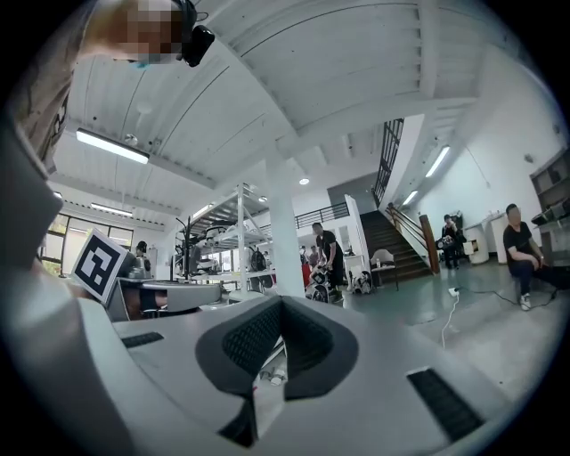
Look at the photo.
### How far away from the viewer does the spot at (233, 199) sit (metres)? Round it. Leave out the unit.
1.3

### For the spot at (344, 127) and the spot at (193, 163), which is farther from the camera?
spot at (193, 163)

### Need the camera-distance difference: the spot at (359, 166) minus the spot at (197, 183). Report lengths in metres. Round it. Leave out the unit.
3.7

